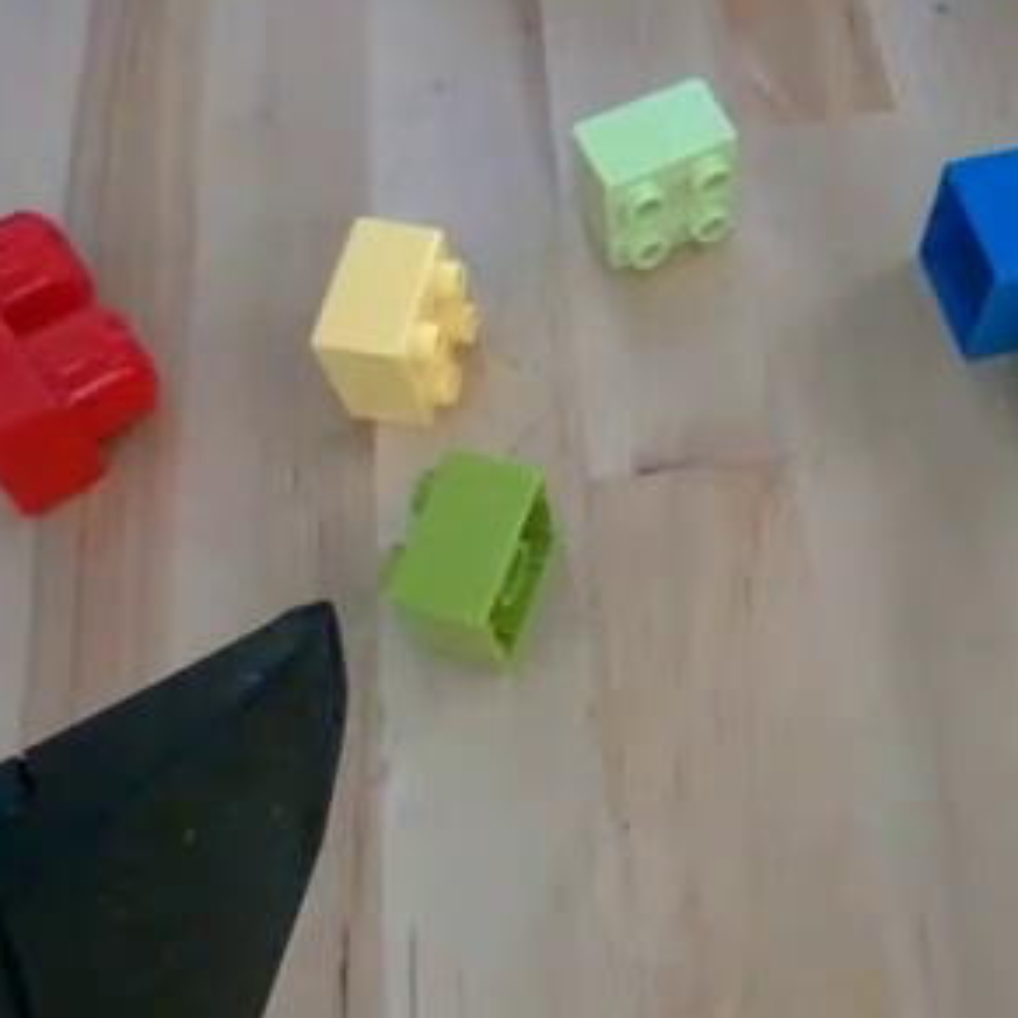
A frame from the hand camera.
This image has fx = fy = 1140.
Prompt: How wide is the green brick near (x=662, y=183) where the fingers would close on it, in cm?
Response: 3.6 centimeters, roughly.

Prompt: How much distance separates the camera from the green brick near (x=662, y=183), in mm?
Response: Close to 249 millimeters.

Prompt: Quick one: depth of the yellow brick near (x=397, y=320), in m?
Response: 0.229 meters from the camera.

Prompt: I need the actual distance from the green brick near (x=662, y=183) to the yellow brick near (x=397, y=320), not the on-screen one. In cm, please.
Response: It's about 6.6 centimeters.

